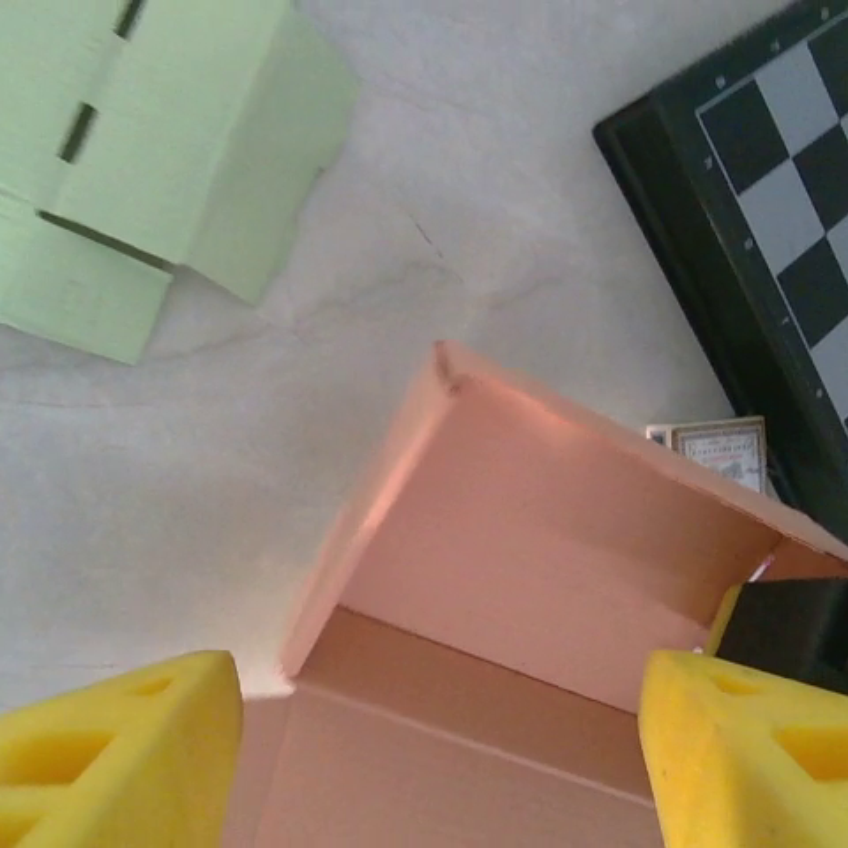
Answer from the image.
**Question:** For alignment with the paper box at pixel (x=78, y=149), how much vertical motion in the tool frame does the gripper need (m)?
**Answer:** up by 0.056

**Question:** How far is it, along the gripper's heading, from the fingertips to the paper box at pixel (x=78, y=149) (m)? Just the number.
**Answer:** 0.164

**Question:** How much should the hand move up or down, in its own frame, to line up with the black chessboard at pixel (x=795, y=177) (m)?
**Answer:** up by 0.037

**Question:** Is the black chessboard at pixel (x=795, y=177) still farther away than 0.5m along the line the tool tip is pointing?
**Answer:** no

**Question:** The black chessboard at pixel (x=795, y=177) on the left side of the tool?
**Answer:** no

**Question:** is the paper box at pixel (x=78, y=149) on the gripper's right side
**Answer:** no

